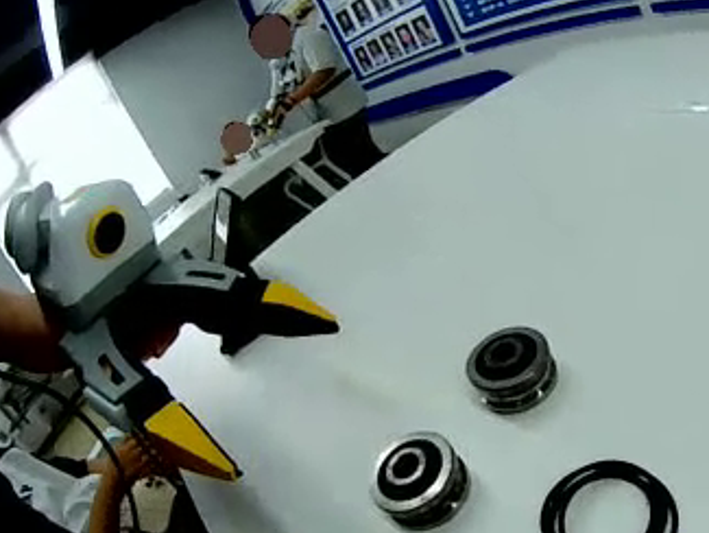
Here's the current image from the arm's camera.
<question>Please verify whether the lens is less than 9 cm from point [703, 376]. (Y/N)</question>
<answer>N</answer>
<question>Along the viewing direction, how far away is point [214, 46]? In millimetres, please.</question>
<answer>3849 mm</answer>
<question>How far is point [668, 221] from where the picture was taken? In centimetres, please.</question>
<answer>25 cm</answer>
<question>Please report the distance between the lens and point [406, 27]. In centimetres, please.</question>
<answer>280 cm</answer>
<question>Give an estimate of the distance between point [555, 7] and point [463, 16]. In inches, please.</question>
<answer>24 in</answer>
